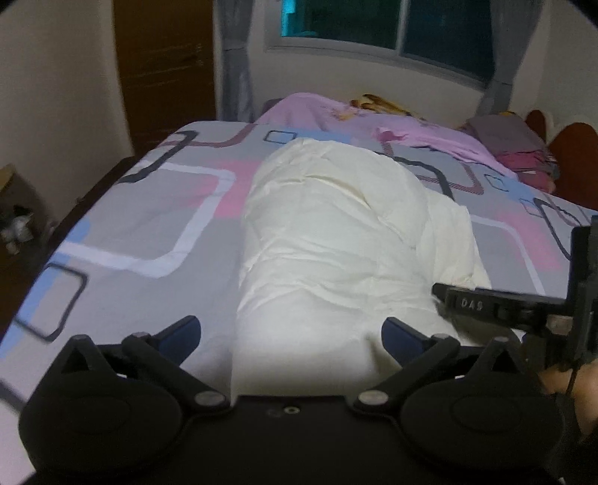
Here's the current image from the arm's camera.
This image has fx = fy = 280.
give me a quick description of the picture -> A puffy off-white item lies on a patterned sheet in front of a black gripper, with a window, curtains and a wooden door in the background.
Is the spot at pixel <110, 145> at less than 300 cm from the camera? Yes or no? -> Yes.
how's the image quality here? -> dim and a bit soft
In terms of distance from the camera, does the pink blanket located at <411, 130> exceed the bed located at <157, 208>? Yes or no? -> Yes.
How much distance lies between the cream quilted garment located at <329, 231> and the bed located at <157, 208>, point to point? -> 29.5 cm.
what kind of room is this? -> a bedroom
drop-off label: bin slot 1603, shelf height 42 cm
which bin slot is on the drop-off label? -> The bin slot is 1603.
